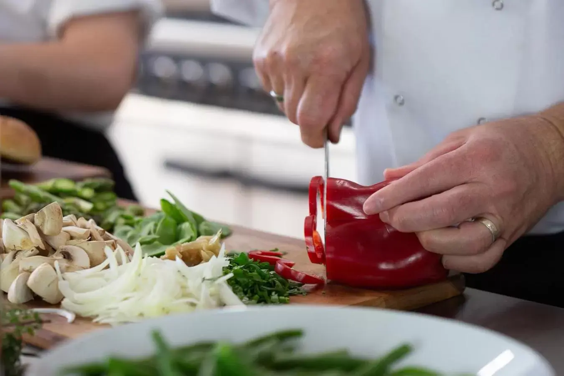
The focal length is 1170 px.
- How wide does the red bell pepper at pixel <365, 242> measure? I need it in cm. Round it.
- 8 cm.
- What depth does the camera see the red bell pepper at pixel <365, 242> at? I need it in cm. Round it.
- 82 cm.
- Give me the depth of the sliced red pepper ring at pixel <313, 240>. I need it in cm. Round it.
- 84 cm.
